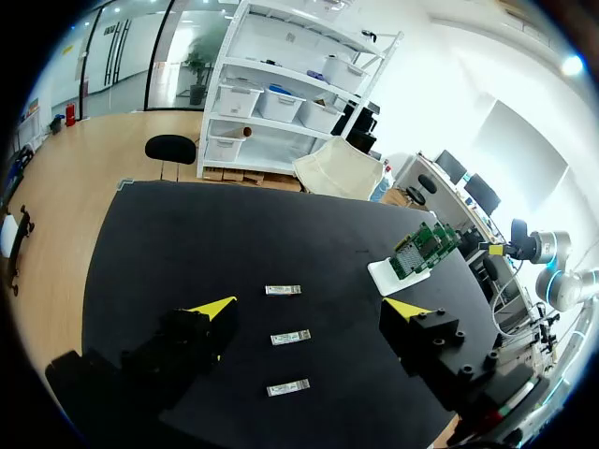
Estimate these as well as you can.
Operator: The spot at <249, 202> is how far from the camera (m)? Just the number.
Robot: 0.39
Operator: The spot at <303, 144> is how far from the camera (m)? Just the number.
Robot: 2.00
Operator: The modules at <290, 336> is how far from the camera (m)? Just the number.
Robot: 0.24
